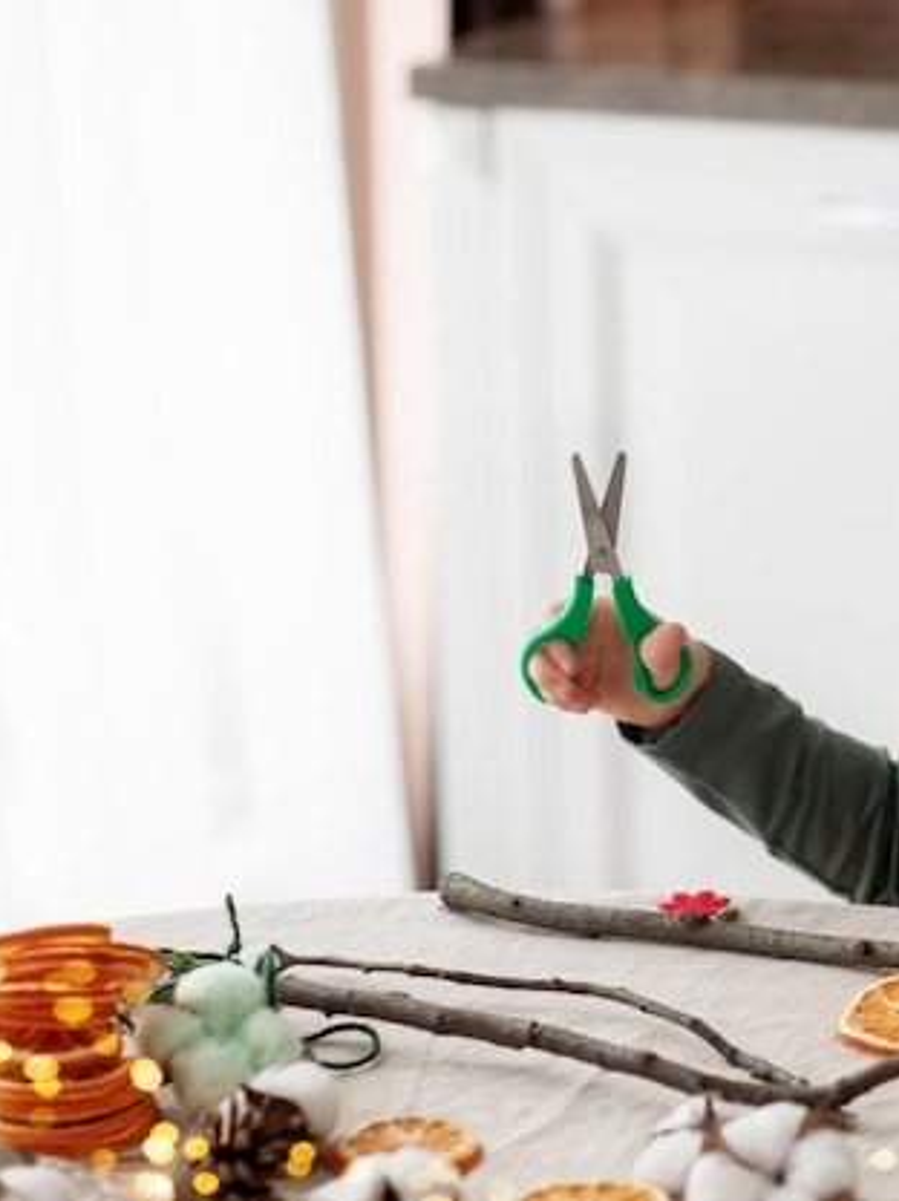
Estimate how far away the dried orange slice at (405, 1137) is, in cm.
147.2
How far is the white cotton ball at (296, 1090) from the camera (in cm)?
145.5
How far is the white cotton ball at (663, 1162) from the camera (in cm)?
142.3
